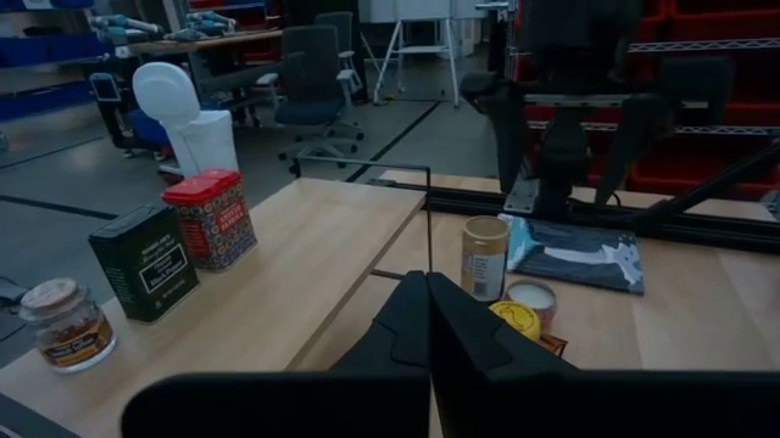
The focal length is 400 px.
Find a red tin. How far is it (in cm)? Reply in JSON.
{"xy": [215, 218], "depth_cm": 36.0}
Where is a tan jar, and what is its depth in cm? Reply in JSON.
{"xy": [484, 257], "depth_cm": 47.7}
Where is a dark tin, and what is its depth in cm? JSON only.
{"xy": [145, 260], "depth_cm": 30.2}
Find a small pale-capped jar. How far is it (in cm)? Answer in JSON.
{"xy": [68, 324], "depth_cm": 26.6}
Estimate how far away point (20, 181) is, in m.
3.271
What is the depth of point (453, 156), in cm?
320.5
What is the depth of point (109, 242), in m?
0.282
